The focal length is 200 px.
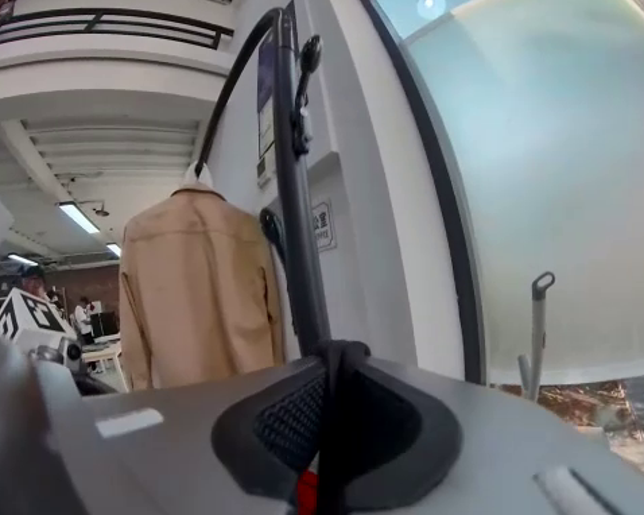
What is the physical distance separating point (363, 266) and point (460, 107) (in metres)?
0.591

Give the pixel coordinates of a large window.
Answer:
[567,157]

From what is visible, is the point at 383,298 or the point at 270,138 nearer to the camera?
the point at 383,298

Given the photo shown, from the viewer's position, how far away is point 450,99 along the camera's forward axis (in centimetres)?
46.6

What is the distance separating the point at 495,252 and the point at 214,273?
2.765ft

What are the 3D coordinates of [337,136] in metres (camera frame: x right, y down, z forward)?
(0.028, -0.252, 0.388)

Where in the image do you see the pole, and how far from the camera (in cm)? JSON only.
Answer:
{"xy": [302, 224], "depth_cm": 15.0}

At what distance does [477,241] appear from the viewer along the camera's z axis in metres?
0.466

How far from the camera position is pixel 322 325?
5.84 inches

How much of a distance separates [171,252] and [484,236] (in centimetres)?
93.5

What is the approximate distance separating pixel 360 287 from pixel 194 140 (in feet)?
7.991

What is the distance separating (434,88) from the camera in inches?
19.59

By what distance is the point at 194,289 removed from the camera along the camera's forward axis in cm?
62.3

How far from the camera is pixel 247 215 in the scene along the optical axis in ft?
2.423

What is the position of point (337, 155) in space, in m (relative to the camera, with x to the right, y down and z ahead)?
(0.029, -0.214, 0.401)

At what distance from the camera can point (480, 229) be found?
1.498 ft

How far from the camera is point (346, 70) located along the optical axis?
348 mm

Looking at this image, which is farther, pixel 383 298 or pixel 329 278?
pixel 329 278

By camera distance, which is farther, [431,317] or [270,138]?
[270,138]
